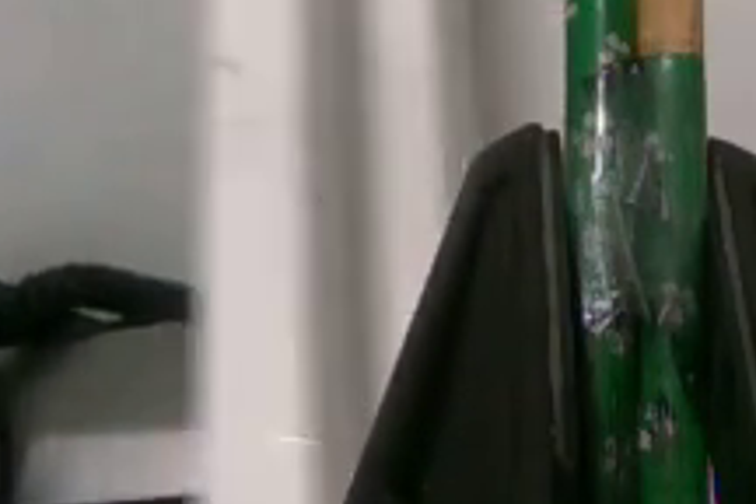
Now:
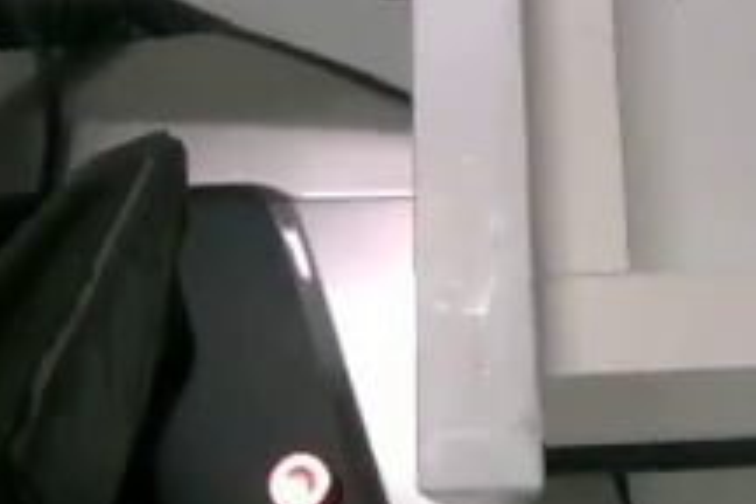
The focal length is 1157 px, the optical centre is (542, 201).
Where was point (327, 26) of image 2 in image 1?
hidden
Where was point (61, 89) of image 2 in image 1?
[10, 403]
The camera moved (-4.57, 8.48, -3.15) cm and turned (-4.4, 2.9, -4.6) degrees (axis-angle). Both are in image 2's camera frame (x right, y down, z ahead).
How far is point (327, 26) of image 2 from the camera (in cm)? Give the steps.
Match in image 1: hidden, so can't triangulate
Depth by eye: about 78.7 cm
